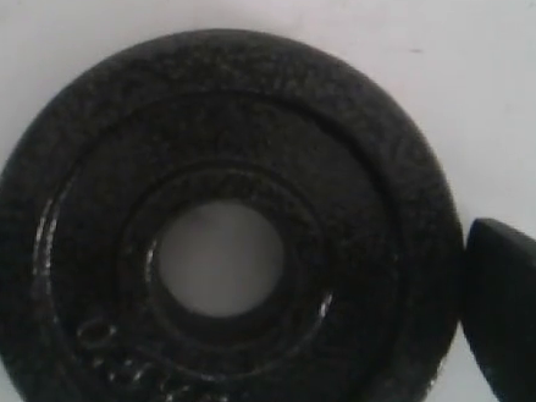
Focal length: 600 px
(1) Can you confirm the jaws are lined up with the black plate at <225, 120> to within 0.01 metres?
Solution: No.
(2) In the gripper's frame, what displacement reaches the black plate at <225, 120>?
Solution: Right by 0.003 metres, up by 0.031 metres, forward by 0.005 metres.
